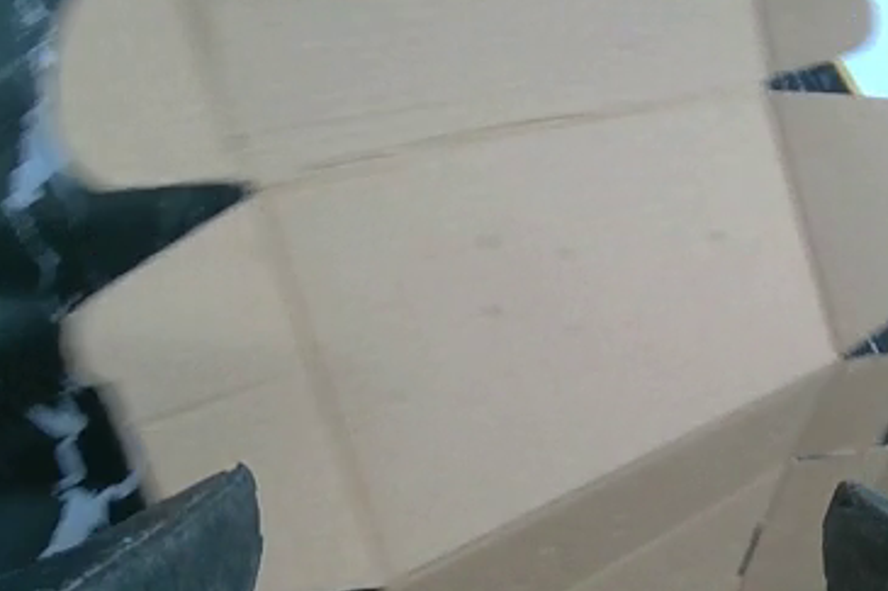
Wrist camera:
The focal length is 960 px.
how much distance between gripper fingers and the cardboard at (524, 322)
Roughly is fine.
approx. 9 cm

